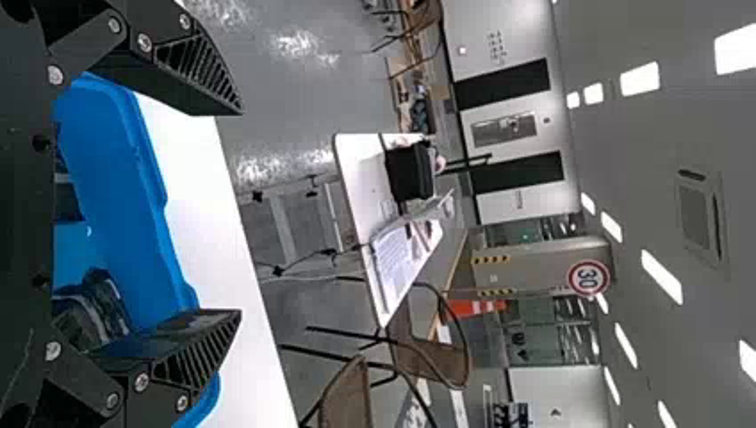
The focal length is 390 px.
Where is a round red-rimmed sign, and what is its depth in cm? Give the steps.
Position in the image: (589, 277)
Endpoints: (567, 278), (610, 278)
Size in the image = 610 - 567 = 43 px
Physical size ≈ 47.7 cm
Depth = focal length * physical size / size in the image = 390 * 47.7 / 43 = 432.6 cm
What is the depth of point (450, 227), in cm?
739.4
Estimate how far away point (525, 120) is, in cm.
958.9
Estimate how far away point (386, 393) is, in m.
3.059
